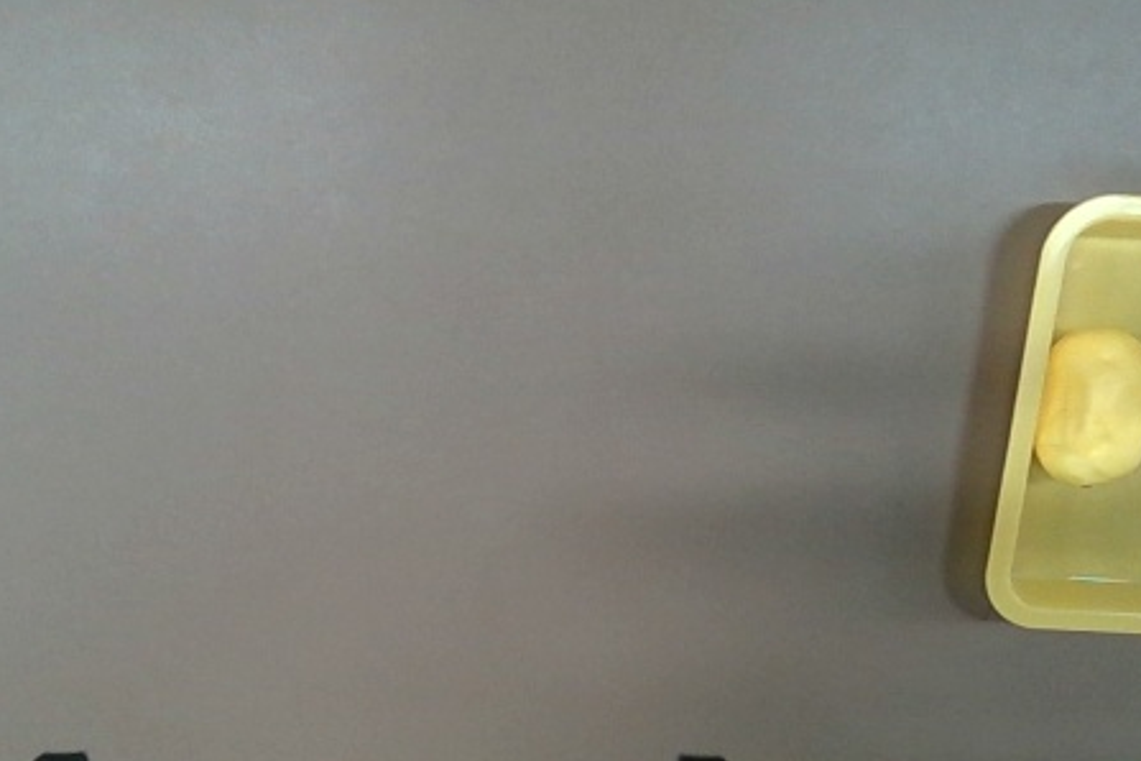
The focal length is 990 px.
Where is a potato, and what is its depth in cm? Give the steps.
Location: (1098, 404)
Edge pixels: (1083, 485), (1116, 330)
Size in the image = √((1116 - 1083)² + (485 - 330)²) = 158 px
True size ≈ 9.0 cm
Distance from the camera = focal length · true size / size in the image = 990 · 9.0 / 158 = 56.4 cm
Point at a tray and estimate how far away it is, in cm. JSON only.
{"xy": [1132, 606], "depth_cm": 60.7}
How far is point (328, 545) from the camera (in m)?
0.636
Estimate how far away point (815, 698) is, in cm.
64.3
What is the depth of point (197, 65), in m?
0.575
